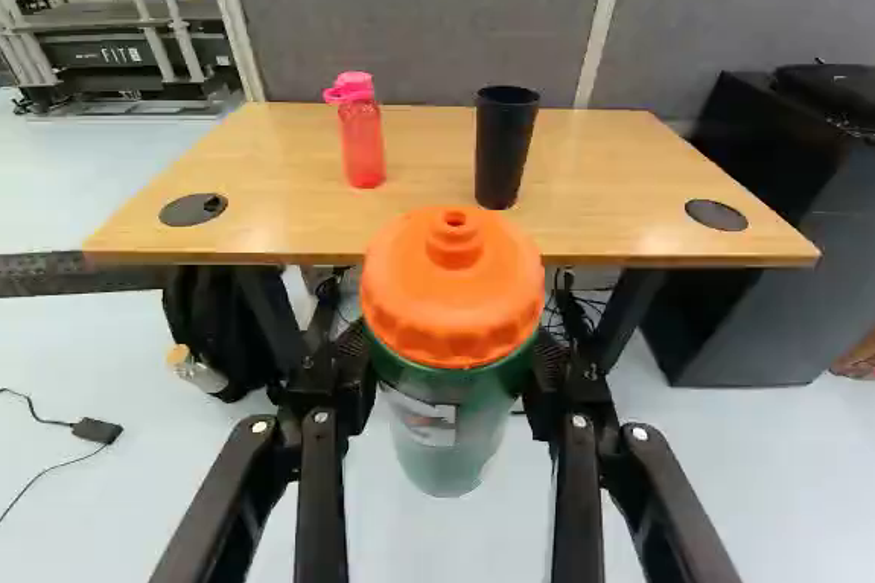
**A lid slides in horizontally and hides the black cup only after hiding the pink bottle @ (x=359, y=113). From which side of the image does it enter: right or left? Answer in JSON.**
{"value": "left"}

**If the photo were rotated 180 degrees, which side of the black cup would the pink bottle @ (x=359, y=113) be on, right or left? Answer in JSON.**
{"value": "right"}

